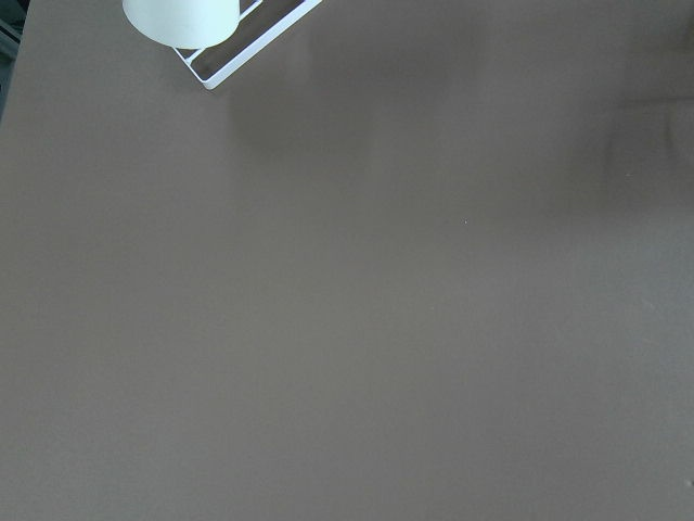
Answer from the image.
sensor-to-pixel (596, 394) distance - 0.38 metres
sensor-to-pixel (64, 17) distance - 0.43 metres
sensor-to-pixel (647, 187) distance - 0.39 metres
sensor-to-pixel (601, 325) distance - 0.39 metres
